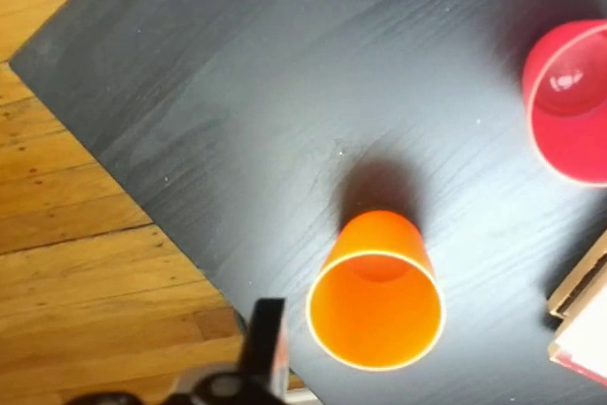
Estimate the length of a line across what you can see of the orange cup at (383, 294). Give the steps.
True size: about 9.3 cm
Opposite edges: (347, 365), (417, 229)
Size in the image = sqrt((417 - 347)^2 + (365 - 229)^2) = 153 px
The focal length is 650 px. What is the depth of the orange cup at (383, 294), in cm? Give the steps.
Distance from the camera = focal length * true size / size in the image = 650 * 9.3 / 153 = 39.5 cm
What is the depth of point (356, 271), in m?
0.442
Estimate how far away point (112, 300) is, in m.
1.037
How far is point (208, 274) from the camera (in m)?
0.456
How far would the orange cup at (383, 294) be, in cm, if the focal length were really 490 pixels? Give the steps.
Distance from the camera = focal length * true size / size in the image = 490 * 9.3 / 153 = 29.8 cm
